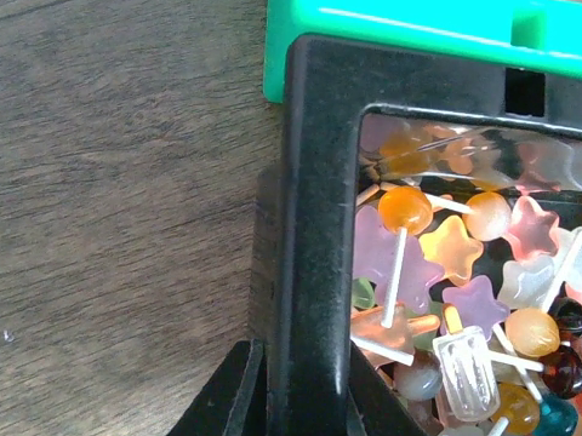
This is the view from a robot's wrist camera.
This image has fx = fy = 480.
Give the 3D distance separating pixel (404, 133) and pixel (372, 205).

Approx. 53 millimeters

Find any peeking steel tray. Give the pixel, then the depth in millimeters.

Not found

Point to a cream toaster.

Can't see any cream toaster

